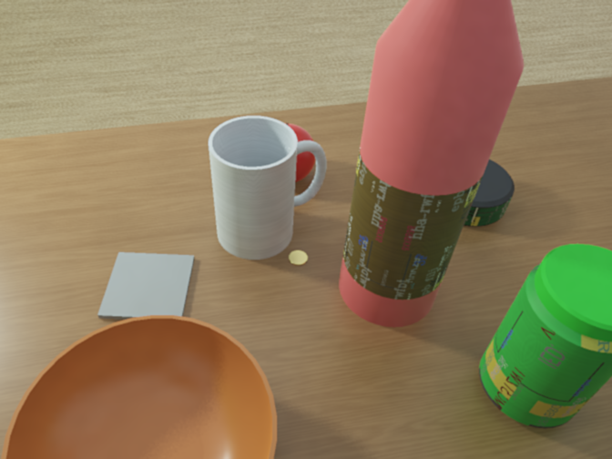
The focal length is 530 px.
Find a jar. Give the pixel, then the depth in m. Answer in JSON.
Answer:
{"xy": [567, 333], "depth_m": 0.332}

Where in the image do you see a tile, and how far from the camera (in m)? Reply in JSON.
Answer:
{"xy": [147, 286], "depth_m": 0.473}

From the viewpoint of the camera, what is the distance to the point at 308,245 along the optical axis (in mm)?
526

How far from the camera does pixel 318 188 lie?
52.6 cm

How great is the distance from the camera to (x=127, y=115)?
6.362 feet

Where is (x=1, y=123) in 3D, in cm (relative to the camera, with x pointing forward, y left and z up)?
(186.7, 112.5, 39.2)

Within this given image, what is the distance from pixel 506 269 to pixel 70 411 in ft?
1.323

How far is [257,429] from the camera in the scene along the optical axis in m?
0.364

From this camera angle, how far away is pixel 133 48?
2.297 metres

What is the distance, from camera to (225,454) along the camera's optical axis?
1.217 ft

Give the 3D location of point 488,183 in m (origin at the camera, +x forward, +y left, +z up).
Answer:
(0.552, -0.186, 0.047)

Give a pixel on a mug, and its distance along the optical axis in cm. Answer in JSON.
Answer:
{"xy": [258, 190], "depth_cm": 44.6}

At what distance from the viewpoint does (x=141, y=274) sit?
0.482 m

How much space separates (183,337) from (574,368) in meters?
0.269

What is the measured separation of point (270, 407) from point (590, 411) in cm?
25.5

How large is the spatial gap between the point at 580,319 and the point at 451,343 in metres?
0.148

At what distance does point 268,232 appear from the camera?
1.595 ft

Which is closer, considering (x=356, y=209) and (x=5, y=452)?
(x=5, y=452)

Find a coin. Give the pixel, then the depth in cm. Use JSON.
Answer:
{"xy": [298, 258], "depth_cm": 51.1}

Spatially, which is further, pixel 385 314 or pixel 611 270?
pixel 385 314

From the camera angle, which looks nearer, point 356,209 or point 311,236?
point 356,209
